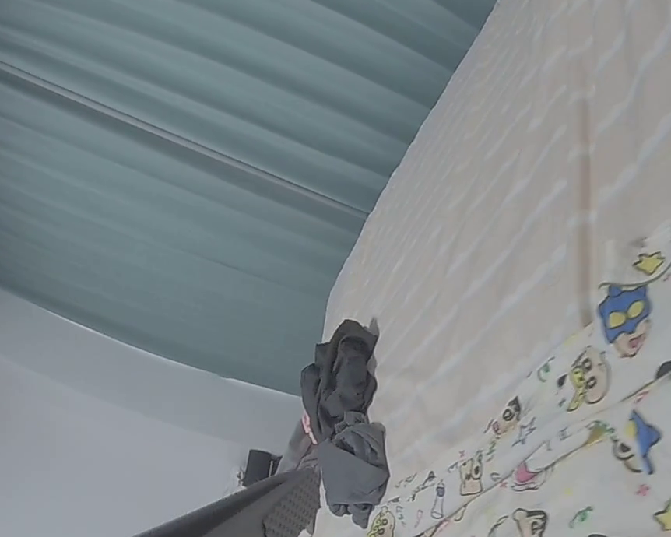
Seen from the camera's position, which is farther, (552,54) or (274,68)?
(274,68)

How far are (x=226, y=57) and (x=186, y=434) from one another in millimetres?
2198

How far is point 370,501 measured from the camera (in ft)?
1.894

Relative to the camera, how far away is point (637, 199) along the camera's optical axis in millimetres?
249

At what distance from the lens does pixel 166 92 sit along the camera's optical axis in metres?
1.712

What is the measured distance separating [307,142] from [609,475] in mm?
1736

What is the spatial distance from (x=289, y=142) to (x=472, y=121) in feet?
3.744

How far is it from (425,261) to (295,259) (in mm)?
1460

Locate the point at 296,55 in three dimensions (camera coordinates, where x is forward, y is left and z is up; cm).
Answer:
(154.3, 19.3, 81.8)

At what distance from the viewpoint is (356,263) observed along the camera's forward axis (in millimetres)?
1491

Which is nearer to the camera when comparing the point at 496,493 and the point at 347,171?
the point at 496,493

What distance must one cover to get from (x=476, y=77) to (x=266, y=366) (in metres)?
2.286

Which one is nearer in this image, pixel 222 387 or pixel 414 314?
pixel 414 314

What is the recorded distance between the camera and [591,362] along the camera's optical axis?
218 millimetres

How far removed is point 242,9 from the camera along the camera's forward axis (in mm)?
1463

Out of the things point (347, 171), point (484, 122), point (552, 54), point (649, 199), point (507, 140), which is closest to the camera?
point (649, 199)

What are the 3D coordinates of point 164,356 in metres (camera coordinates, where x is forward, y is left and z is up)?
(2.803, 1.176, -0.568)

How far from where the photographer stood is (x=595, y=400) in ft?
0.663

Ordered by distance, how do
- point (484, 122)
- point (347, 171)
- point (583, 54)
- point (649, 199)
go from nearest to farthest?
point (649, 199)
point (583, 54)
point (484, 122)
point (347, 171)

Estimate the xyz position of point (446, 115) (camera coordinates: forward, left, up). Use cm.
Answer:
(101.1, -27.3, 40.9)

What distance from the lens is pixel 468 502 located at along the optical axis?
0.319 metres

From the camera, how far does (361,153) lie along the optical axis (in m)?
1.755

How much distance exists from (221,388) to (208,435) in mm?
328
